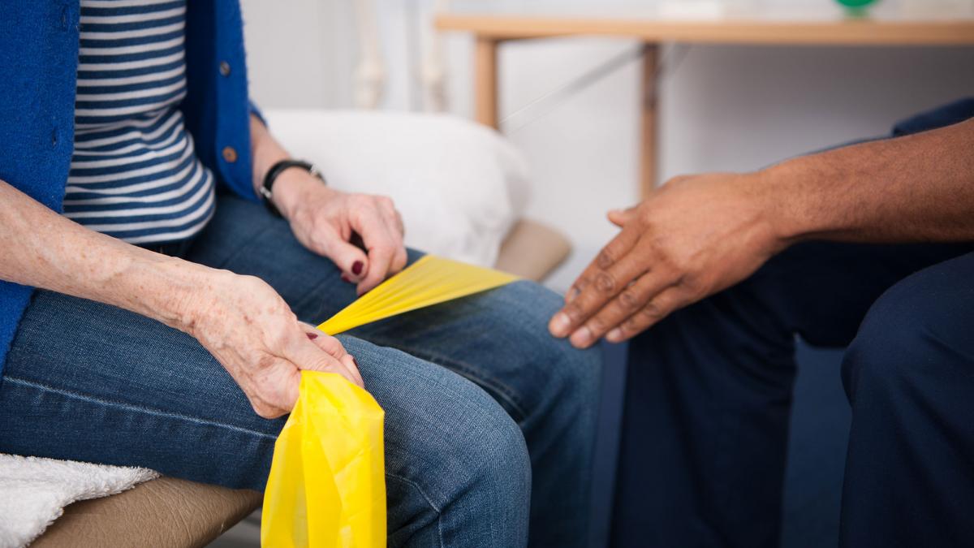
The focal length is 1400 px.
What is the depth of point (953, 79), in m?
3.075
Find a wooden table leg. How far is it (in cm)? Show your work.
Position in the image: (648, 122)
Edges: (644, 196), (651, 44)
Size in the image = sqrt((651 - 644)^2 + (196 - 44)^2) = 152 px
Actual size ≈ 34.9 cm
Depth = focal length * actual size / size in the image = 1400 * 34.9 / 152 = 321.4 cm
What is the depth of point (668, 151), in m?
3.412
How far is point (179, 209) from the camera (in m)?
1.451
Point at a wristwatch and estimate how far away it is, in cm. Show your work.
Position in the image: (273, 178)
Edges: (260, 196), (310, 161)
Size in the image = sqrt((310 - 260)^2 + (196 - 161)^2) = 61 px
Actual size ≈ 7.0 cm
Depth = focal length * actual size / size in the image = 1400 * 7.0 / 61 = 160.7 cm
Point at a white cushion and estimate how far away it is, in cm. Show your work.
Position in the image: (418, 173)
Edges: (264, 112), (519, 213)
Size in the image = sqrt((519 - 264)^2 + (213 - 112)^2) = 274 px
Actual size ≈ 38.6 cm
Depth = focal length * actual size / size in the image = 1400 * 38.6 / 274 = 197.2 cm
